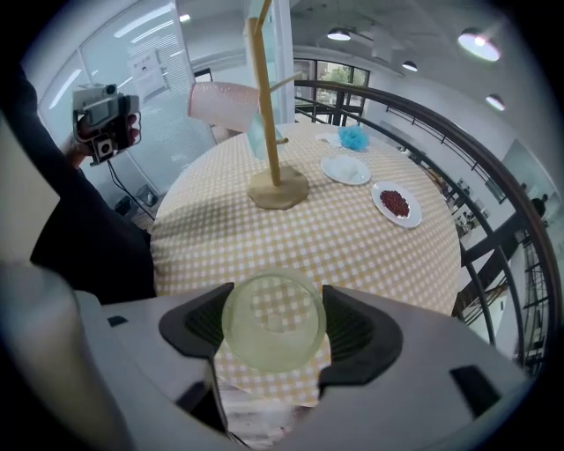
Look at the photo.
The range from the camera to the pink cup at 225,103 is 5.7 in.
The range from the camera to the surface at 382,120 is 144.9 in.
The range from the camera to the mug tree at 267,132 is 8.9 in.
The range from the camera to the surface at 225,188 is 14.4 in.
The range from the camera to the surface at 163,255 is 10.0 in.
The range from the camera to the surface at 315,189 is 12.9 in.
